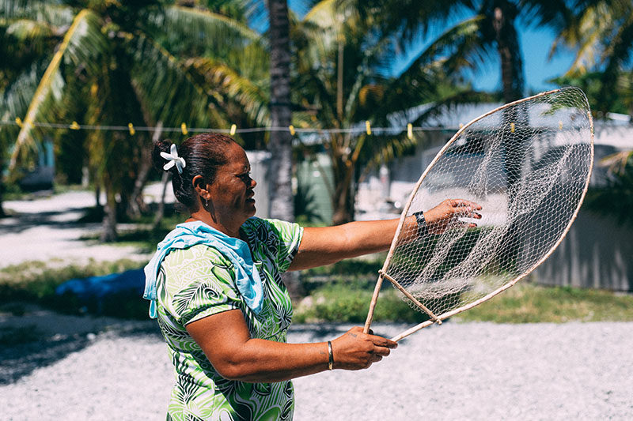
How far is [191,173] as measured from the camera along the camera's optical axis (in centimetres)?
168

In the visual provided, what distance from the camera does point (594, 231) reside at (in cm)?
865

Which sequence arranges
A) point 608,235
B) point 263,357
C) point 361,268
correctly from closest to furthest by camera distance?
point 263,357 → point 608,235 → point 361,268

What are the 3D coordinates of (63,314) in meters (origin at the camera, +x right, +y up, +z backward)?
(-3.38, -1.40, -7.46)

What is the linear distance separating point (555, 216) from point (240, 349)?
1957 mm

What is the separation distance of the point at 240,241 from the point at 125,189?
49.6 feet

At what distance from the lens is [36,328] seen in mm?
6719

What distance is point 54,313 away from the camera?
748 centimetres

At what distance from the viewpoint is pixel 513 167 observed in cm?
293

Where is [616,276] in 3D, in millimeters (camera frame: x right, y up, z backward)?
(4594, -1005, -8539)

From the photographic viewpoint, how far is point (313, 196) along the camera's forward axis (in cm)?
1927

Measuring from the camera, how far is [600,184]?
9.09m

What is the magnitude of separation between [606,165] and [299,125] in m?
6.13

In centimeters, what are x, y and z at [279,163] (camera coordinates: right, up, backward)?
(-49, 62, -741)

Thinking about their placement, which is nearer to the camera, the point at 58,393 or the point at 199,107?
the point at 58,393

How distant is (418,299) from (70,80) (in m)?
9.55

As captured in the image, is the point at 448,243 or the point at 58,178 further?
the point at 58,178

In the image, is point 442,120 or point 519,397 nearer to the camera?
point 519,397

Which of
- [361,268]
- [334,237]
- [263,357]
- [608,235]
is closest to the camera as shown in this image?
[263,357]

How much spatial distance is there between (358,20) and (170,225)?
9.78 meters

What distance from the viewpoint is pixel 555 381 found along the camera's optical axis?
15.5 feet

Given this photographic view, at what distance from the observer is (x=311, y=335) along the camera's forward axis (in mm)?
6387

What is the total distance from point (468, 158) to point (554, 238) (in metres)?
0.56
